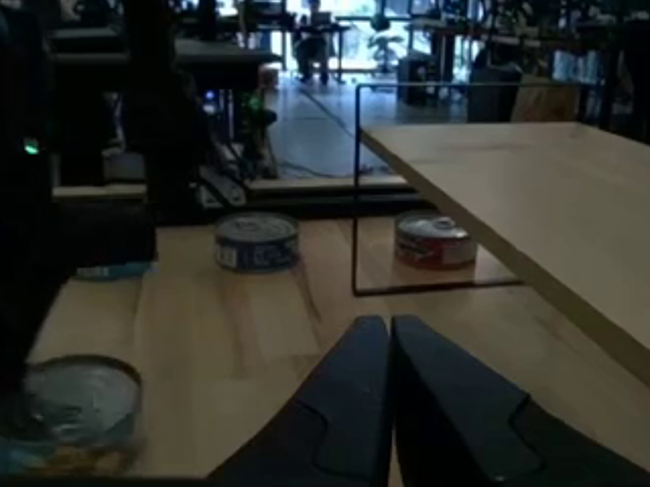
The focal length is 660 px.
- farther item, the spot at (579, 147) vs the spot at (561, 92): the spot at (561, 92)
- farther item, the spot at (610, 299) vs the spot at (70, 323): the spot at (70, 323)
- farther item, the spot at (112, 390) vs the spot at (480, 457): the spot at (112, 390)
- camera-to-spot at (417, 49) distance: 3921 mm
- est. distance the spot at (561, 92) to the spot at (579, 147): 2538 mm
